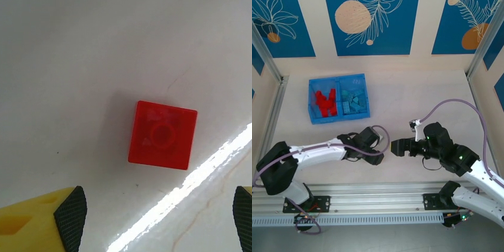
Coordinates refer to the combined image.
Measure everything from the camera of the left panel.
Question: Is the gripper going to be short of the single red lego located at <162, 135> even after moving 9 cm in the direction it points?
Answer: Nope.

